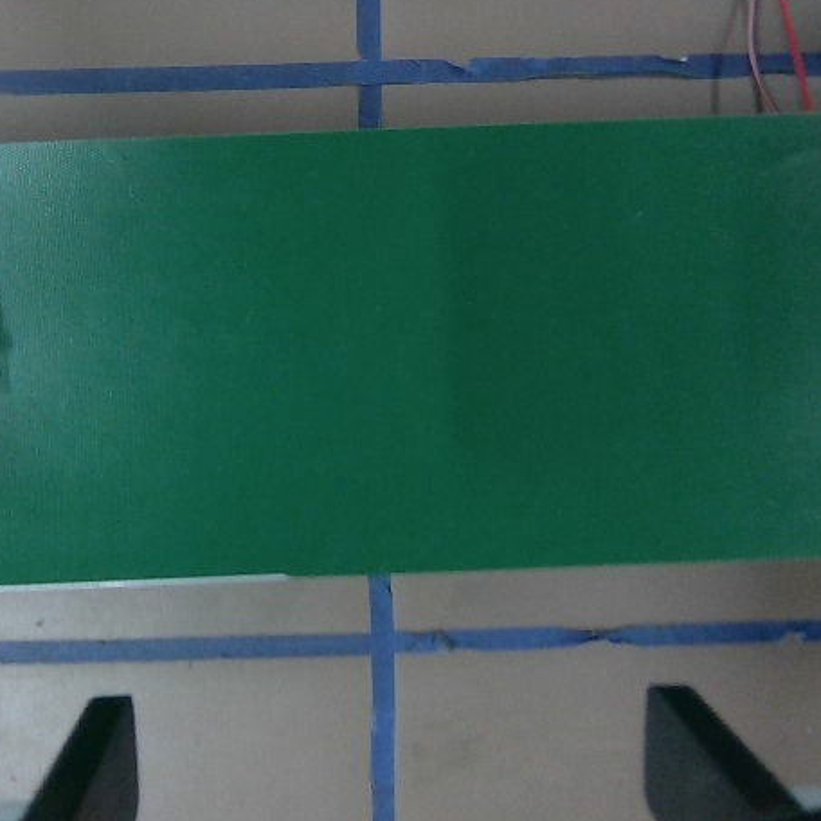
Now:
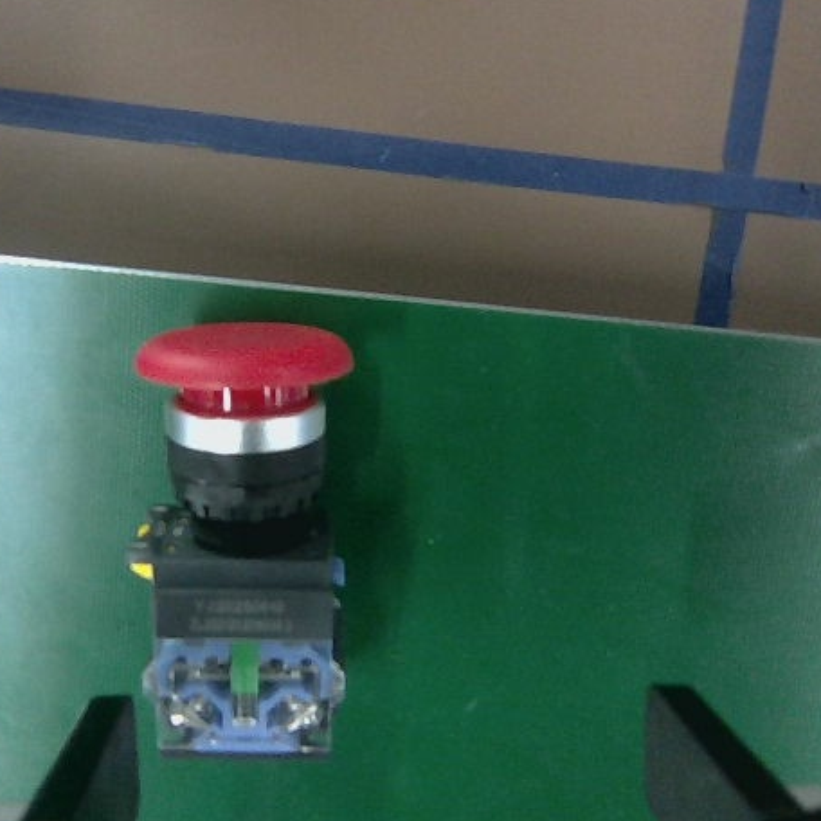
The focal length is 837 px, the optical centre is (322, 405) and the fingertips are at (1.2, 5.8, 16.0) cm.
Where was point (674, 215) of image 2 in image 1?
[332, 93]
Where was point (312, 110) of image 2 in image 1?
[76, 58]
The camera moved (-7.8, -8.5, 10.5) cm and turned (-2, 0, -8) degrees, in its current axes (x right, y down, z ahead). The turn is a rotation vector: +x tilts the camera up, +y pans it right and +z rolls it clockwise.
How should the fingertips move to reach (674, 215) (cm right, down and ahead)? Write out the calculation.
Match in image 1: (332, 93)
Lens distortion: small
With the camera's turn undone = (332, 93) rotated by (2, 0, 8) degrees = (378, 64)
Shift in x = 378 - 674 = -296 px
Pixels from centre = 378 - 322 = 56 px
Depth = (focal length * move right - pixels from centre * move ahead) / shift = (837 * (-7.8) - 56 * 10.5) / (-296) = (-6528.6 - 588) / (-296) = -7116.6 / (-296) = 24.0 cm
Right of the camera = (x - centre x) * depth / focal length = (674 - 322) * 24.0 / 837 = 10.1 cm
Down from the camera = (y - centre y) * depth / focal length = (215 - 405) * 24.0 / 837 = -5.4 cm
Offset = (right, down, depth) - fingertips = (10.1, -5.4, 24.0) - (1.2, 5.8, 16.0) = (8.9, -11.2, 8.0) cm
If I closed now, would that point be between the fingertips? no
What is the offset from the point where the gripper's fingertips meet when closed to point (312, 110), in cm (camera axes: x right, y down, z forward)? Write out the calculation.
Match in image 1: (76, 58)
Lens distortion: small
With the camera's turn undone = (76, 58) rotated by (2, 0, 8) degrees = (126, -8)
Shift in x = 126 - 312 = -186 px
Pixels from centre = 126 - 322 = -196 px
Depth = (focal length * move right - pixels from centre * move ahead) / shift = (837 * (-7.8) - (-196) * 10.5) / (-186) = (-6528.6 - (-2058)) / (-186) = -4470.6 / (-186) = 24.0 cm
Right of the camera = (x - centre x) * depth / focal length = (312 - 322) * 24.0 / 837 = -0.3 cm
Down from the camera = (y - centre y) * depth / focal length = (110 - 405) * 24.0 / 837 = -8.5 cm
Offset = (right, down, depth) - fingertips = (-0.3, -8.5, 24.0) - (1.2, 5.8, 16.0) = (-1.5, -14.3, 8.0) cm
If I closed now, would that point be between the fingertips? no
